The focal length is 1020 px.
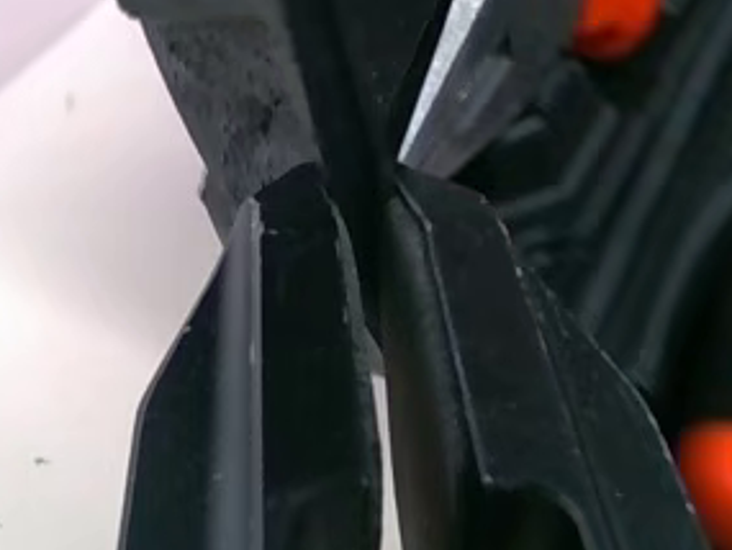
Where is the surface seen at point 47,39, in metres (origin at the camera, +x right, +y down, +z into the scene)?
(-0.090, -0.066, 0.276)

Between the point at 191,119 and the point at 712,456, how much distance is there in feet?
0.26

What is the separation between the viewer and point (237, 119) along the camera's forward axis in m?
0.10

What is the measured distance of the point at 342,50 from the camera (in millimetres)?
94

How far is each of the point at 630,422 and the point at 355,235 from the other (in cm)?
3.3

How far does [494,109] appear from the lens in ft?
0.45

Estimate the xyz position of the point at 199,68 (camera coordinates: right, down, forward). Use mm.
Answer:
(-17, -21, 102)

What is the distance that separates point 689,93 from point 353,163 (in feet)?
0.29

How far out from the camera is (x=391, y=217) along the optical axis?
85 mm

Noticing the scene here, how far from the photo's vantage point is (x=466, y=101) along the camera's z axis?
0.13 metres

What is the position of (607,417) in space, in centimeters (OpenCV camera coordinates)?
(1.5, 0.9, 6.9)

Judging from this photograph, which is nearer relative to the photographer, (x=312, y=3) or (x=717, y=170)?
(x=312, y=3)

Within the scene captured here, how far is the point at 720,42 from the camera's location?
0.556 ft

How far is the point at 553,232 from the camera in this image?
5.80 inches

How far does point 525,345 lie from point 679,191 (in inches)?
3.66

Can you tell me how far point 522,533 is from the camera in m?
0.07

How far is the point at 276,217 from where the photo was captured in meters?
0.08

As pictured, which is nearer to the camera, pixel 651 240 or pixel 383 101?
pixel 383 101
